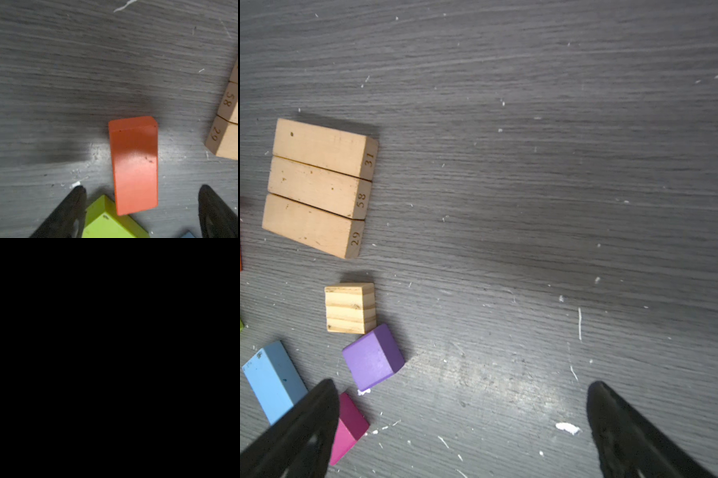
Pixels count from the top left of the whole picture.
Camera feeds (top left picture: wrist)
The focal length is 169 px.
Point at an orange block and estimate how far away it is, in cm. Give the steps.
Pixel: (134, 164)
Edges: (132, 117), (141, 211)
Size in the image = sqrt((141 - 132)^2 + (211 - 117)^2) = 94 px
Real size ≈ 6.2 cm
Distance from the camera = focal length * real size / size in the image = 169 * 6.2 / 94 = 11.1 cm
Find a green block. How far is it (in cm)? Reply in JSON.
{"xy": [114, 230], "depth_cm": 11.7}
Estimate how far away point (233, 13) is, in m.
0.112
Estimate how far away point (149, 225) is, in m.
0.143
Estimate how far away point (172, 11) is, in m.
0.103
